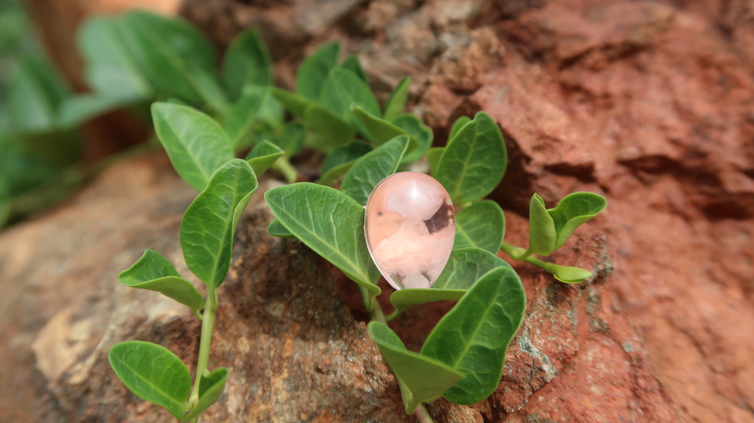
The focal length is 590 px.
lens-to-plant stem at x=203, y=342 distance: 0.119m
distance between the plant stem at x=203, y=342 and the pink gemstone at x=409, y=229: 0.049m
the green leaf at x=479, y=335 depth (from camera): 0.098m
range to the spot at pixel x=693, y=88: 0.159m
distance from the green leaf at x=479, y=335 to the spot at pixel x=656, y=43: 0.114m
closer to camera (the pink gemstone vs the spot at pixel x=685, y=150): The pink gemstone
the spot at pixel x=643, y=62 depth from viewpoint: 0.164m
